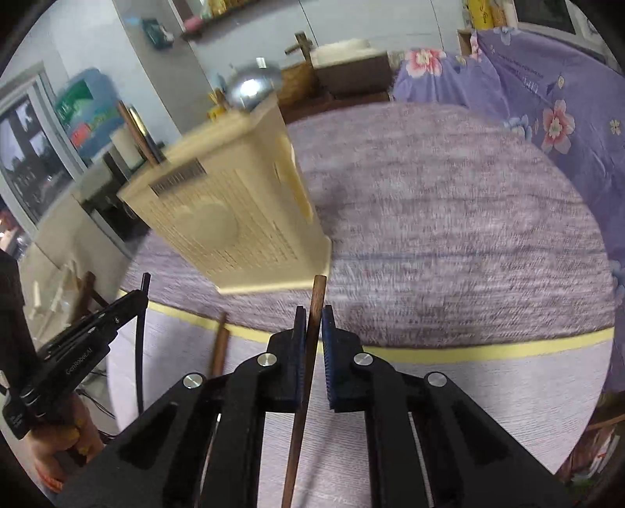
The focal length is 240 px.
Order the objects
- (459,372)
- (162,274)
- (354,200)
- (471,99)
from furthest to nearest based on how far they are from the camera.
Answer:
(471,99), (162,274), (354,200), (459,372)

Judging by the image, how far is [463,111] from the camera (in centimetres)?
33.7

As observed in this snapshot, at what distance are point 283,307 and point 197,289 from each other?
0.129m

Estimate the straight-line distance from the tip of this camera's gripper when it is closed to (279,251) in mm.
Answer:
74

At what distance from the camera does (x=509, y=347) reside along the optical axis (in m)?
0.118

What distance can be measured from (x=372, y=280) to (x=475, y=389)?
125 millimetres

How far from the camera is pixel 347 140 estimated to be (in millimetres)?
395

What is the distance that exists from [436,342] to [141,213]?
0.249 meters

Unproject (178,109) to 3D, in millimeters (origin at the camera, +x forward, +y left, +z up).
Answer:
(766, 572, 603)

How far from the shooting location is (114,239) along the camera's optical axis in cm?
88.1

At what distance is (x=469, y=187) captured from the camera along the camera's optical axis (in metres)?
0.227

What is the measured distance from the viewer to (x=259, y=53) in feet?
2.725

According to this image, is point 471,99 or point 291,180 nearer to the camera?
point 291,180

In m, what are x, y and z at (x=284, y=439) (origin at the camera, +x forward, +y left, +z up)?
(0.135, 0.021, -0.137)

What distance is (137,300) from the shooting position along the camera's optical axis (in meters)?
0.156

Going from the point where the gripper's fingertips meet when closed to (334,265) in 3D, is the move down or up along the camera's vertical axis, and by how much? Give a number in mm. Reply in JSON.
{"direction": "up", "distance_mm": 24}

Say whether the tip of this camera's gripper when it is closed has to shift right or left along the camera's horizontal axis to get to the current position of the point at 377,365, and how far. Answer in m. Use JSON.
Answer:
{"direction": "right", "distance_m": 0.021}

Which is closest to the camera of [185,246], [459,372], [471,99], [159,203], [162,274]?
[459,372]

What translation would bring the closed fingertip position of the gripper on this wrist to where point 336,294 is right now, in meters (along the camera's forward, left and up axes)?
(0.076, -0.019, 0.000)

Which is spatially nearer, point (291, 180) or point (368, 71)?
point (291, 180)

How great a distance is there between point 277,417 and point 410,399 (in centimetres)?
13.0

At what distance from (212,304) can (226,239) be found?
0.107 metres

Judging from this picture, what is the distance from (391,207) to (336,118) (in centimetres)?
36.0

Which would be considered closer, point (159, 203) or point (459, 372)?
point (459, 372)

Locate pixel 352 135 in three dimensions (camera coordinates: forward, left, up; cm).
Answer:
(39.9, -7.2, 21.2)

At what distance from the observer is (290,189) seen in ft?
0.523

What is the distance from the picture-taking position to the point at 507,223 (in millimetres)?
179
